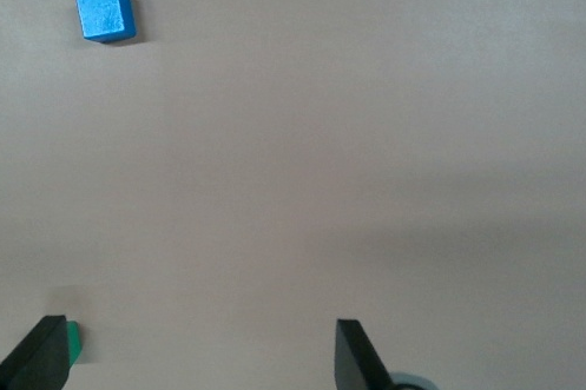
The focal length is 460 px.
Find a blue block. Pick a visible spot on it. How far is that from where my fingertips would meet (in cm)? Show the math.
Where the fingertips would meet: at (206, 330), depth ≈ 16.4 cm
Blue block: at (106, 14), depth ≈ 50.5 cm
Ahead = object depth - fingertip depth = 50.5 - 16.4 = 34.1 cm
Right of the fingertips ≈ -13.3 cm
Down from the fingertips ≈ -22.6 cm
Distance = sqrt(ahead^2 + right^2 + down^2) = sqrt(34.1^2 + (-13.3)^2 + (-22.6)^2) = 43.0 cm
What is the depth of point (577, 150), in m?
0.56
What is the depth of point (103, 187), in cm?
59.3
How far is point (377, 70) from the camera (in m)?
0.55
